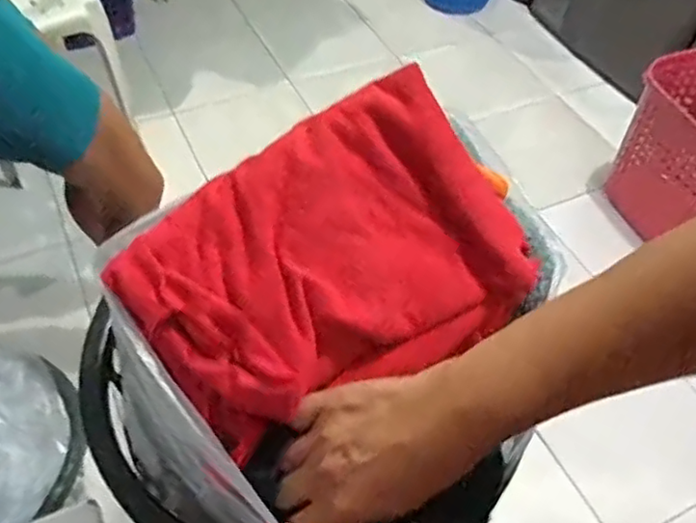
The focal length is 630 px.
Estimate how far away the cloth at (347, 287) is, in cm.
39.3
